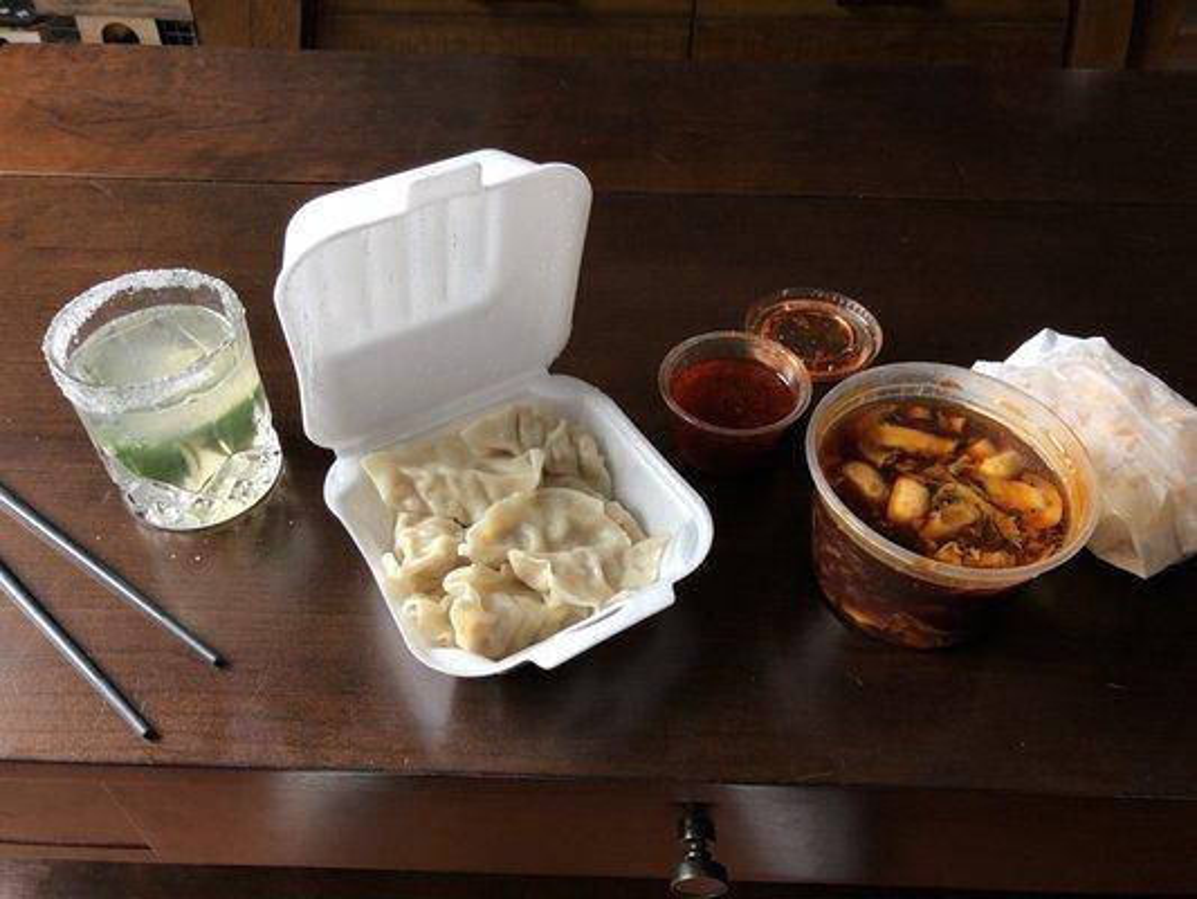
1. Is the white styrofoam container at (459,353) at less than 1000 mm from the camera?
A) No
B) Yes
B
2. Estimate how far from the lens the salt-rimmed glass at (169,394) is.
A) 1022 mm
B) 430 mm
C) 663 mm
C
3. camera to the point at (423,270) distance pls
A) 1017 mm
B) 676 mm
C) 1532 mm
B
4. How far into the scene is the point at (517,554), counting from the camera?
A) 660 mm
B) 370 mm
A
5. At what distance from the camera does the point at (277,668) appear?
A) 649 mm
B) 951 mm
C) 1395 mm
A
6. How far back from the lens is the point at (378,646)?
A) 658 mm
B) 375 mm
A
